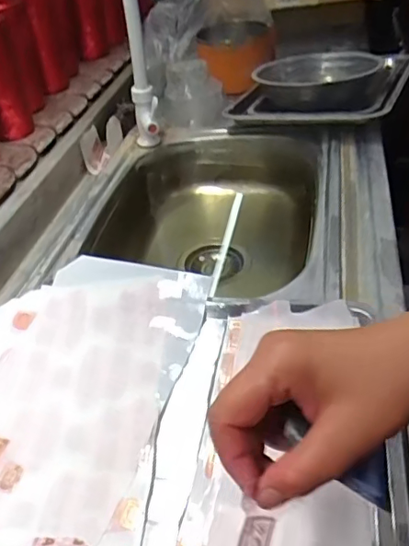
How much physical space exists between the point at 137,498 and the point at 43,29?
3.132 feet

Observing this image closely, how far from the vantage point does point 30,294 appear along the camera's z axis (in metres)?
0.57

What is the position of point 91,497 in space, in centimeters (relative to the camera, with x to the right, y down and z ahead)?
(-8.5, 17.0, 38.2)

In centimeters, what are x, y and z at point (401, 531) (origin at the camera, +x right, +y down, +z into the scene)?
(12.3, 16.2, 32.5)

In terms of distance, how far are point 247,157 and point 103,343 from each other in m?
0.52

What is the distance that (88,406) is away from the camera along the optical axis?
0.45 metres

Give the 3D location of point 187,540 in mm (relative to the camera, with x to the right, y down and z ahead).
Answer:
(-11, 184, 350)

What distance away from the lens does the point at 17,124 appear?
2.985 feet

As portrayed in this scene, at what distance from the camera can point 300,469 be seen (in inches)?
9.76

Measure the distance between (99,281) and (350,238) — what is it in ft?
0.96

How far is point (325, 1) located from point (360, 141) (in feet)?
1.98

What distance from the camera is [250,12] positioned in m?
1.18

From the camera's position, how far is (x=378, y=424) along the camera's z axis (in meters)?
0.25

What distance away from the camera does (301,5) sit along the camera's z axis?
4.115 ft

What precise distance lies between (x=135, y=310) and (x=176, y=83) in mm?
530

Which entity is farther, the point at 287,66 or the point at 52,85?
the point at 52,85

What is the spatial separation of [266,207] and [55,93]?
0.55m

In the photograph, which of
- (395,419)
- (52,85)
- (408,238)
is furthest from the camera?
(408,238)

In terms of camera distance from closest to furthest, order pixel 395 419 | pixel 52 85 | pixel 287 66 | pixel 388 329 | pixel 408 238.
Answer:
pixel 395 419, pixel 388 329, pixel 287 66, pixel 52 85, pixel 408 238

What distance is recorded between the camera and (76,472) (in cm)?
40.2

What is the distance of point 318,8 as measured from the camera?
4.164 ft

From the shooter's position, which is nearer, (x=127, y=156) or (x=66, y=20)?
(x=127, y=156)

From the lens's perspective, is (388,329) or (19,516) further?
(19,516)
